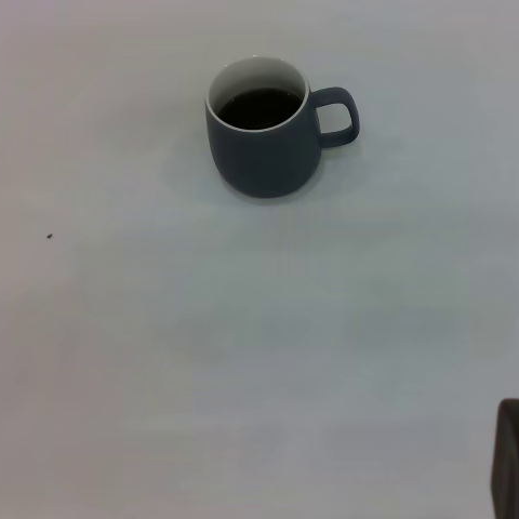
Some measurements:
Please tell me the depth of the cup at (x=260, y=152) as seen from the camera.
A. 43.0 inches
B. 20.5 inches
B
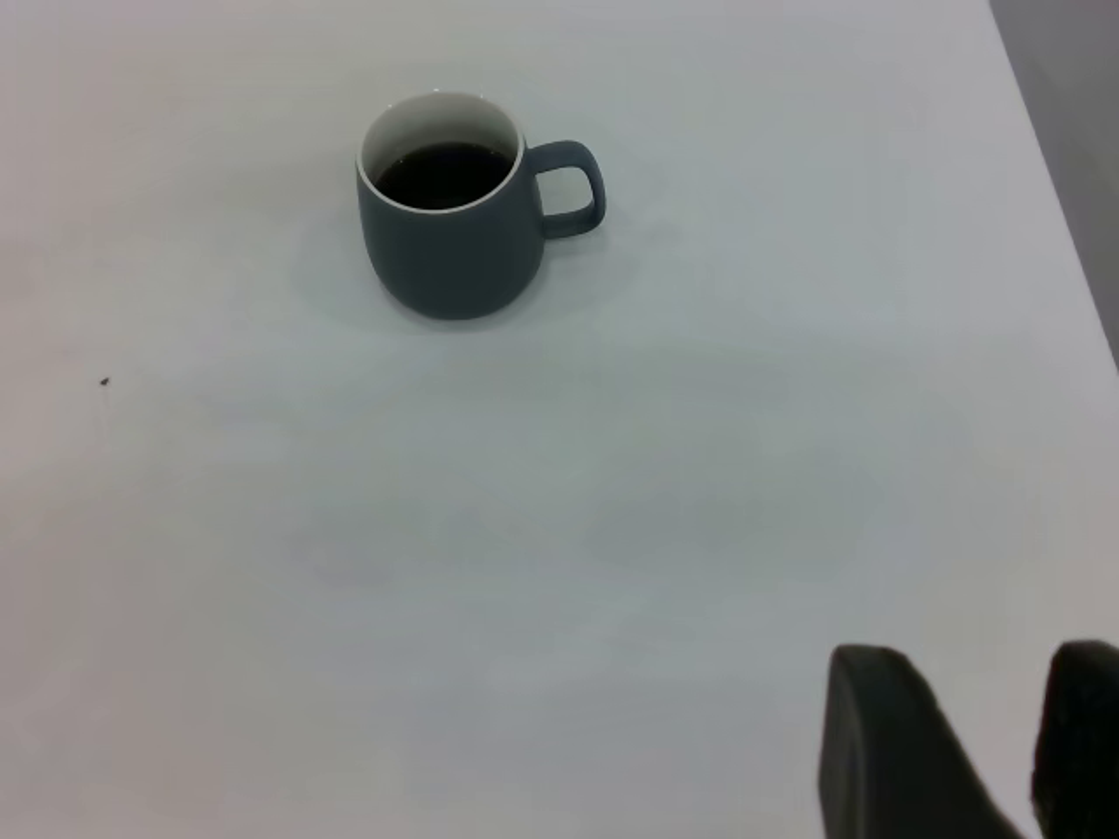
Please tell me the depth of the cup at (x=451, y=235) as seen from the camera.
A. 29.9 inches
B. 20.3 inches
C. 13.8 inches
B
